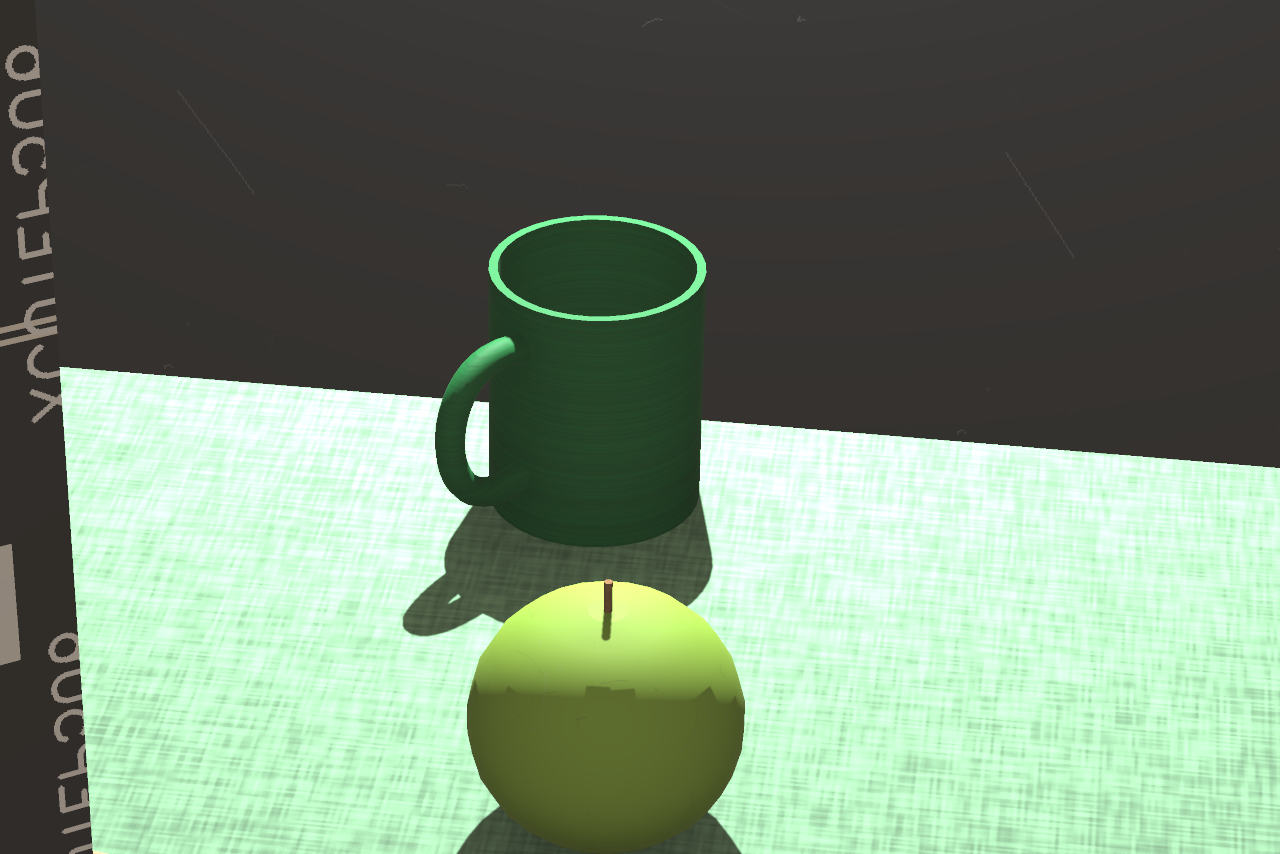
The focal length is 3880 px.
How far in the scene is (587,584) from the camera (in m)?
1.148

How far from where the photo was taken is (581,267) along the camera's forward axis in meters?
1.319

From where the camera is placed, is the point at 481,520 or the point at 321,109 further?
the point at 321,109

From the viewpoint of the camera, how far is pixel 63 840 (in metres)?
1.089

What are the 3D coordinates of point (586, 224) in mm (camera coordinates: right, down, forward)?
(-18, -68, 1311)

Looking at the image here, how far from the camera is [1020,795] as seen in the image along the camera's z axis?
1183mm

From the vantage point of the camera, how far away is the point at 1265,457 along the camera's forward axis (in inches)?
59.77

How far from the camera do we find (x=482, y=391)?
1.549m

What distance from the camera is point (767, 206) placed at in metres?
1.489

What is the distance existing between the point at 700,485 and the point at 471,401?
0.369ft

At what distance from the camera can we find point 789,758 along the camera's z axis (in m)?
1.197

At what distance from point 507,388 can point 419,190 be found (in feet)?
0.791

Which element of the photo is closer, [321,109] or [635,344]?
[635,344]

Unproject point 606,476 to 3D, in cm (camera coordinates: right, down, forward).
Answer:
(-1.1, 1.6, 128.2)

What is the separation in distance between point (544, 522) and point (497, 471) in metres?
0.025

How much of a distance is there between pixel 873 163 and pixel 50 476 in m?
0.521

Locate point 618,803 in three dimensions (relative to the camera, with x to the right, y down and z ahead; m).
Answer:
(-0.006, 0.108, 1.114)

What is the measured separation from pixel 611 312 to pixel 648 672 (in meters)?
0.241

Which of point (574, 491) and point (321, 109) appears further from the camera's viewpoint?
point (321, 109)

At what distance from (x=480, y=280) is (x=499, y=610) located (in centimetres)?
28.5

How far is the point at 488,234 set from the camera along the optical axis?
1.511 m
